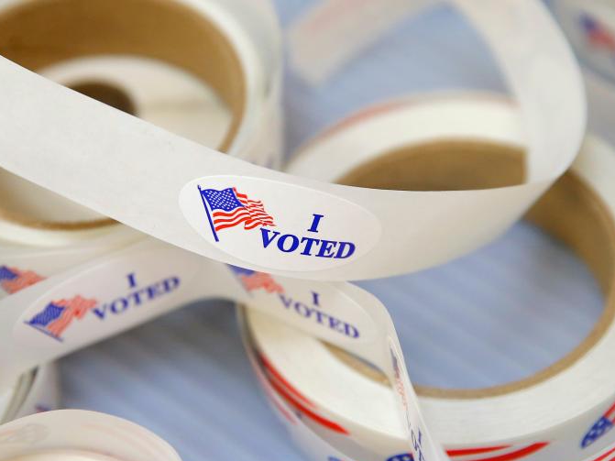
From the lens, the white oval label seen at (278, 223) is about 0.343m away.
